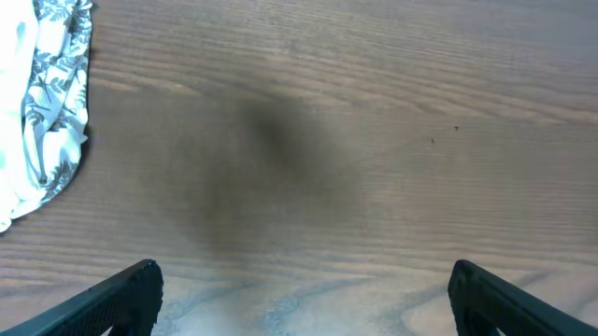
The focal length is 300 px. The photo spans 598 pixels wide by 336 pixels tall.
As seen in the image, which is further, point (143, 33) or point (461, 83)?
point (461, 83)

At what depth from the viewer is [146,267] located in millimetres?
89

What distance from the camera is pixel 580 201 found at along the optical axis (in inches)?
13.89

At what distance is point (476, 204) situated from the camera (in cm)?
32.8

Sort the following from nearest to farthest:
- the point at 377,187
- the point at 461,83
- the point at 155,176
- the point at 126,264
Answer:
1. the point at 126,264
2. the point at 155,176
3. the point at 377,187
4. the point at 461,83

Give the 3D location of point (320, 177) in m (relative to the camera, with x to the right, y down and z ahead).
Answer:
(0.019, 0.009, 0.306)

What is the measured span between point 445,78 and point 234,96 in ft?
0.84

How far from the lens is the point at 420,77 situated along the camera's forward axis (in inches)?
14.53

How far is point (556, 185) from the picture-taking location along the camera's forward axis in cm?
35.4

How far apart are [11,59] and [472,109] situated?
45.8 centimetres

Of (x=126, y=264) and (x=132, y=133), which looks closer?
(x=126, y=264)

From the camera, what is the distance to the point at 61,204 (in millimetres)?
258

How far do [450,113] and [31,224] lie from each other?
432mm

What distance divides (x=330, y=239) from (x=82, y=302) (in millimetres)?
237

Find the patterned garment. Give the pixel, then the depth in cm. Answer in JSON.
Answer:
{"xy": [47, 103], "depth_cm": 24.9}

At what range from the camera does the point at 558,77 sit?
0.41m

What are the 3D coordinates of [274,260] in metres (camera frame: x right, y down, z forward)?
(-0.024, 0.083, 0.274)

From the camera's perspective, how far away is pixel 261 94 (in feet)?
1.06
